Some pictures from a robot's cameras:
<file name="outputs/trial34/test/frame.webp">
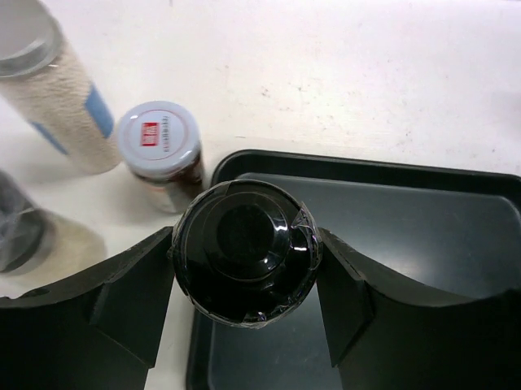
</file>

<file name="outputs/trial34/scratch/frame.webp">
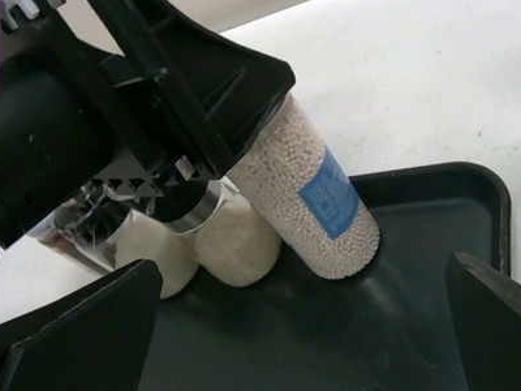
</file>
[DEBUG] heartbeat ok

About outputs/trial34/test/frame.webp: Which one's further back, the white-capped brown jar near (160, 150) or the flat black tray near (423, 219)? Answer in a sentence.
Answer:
From the camera's viewpoint, the farther of the white-capped brown jar near (160, 150) and the flat black tray near (423, 219) is the flat black tray.
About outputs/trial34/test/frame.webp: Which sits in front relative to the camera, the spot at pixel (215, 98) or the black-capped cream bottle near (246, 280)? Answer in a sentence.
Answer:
Of the black-capped cream bottle near (246, 280) and the spot at pixel (215, 98), the one nearer the lens is the black-capped cream bottle near (246, 280).
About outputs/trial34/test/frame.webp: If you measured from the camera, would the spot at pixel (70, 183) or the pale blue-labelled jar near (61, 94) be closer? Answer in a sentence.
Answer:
The nearer to the camera, of the spot at pixel (70, 183) and the pale blue-labelled jar near (61, 94), is the pale blue-labelled jar near (61, 94).
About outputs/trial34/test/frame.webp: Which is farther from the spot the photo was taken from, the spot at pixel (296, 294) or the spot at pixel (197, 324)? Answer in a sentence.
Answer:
Of the spot at pixel (296, 294) and the spot at pixel (197, 324), the more distant from the viewpoint is the spot at pixel (197, 324).
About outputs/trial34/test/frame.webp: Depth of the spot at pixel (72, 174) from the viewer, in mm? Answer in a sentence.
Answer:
Looking through the camera, the spot at pixel (72, 174) is about 319 mm away.
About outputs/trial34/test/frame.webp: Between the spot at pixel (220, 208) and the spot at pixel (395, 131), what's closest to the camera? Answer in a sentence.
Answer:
Between the spot at pixel (395, 131) and the spot at pixel (220, 208), the nearer to the camera turns out to be the spot at pixel (220, 208).
